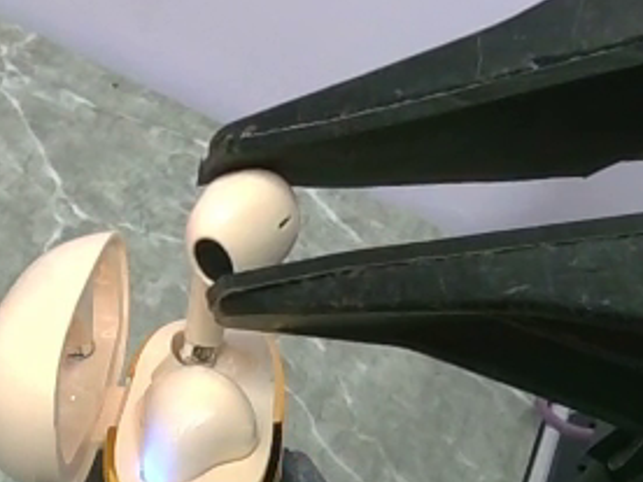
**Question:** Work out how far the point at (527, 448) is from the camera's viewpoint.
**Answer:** approximately 54.5 cm

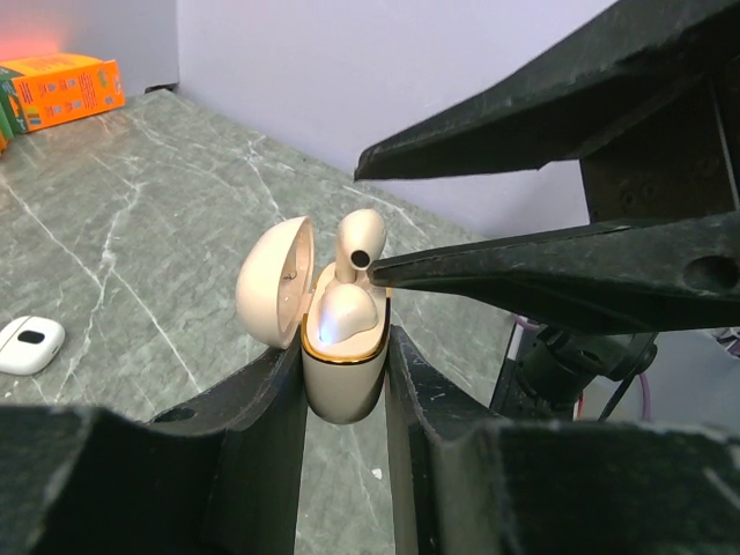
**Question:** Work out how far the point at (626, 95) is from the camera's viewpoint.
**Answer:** approximately 10.5 cm

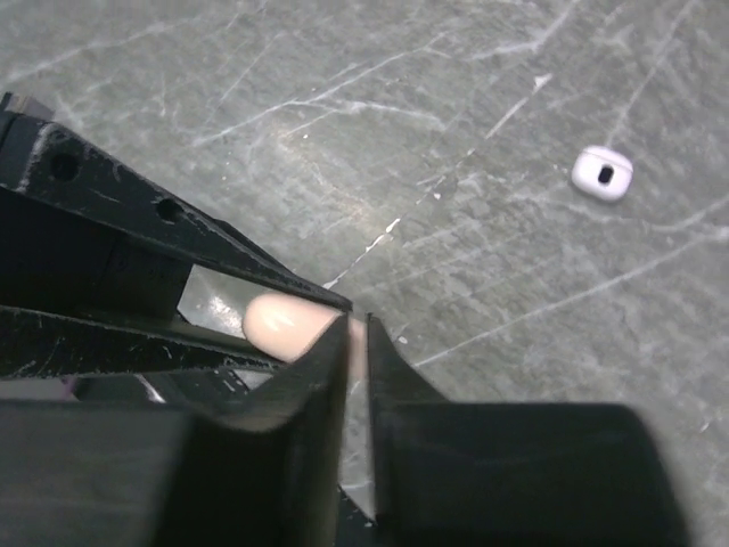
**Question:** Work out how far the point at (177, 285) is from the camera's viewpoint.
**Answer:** approximately 19.8 cm

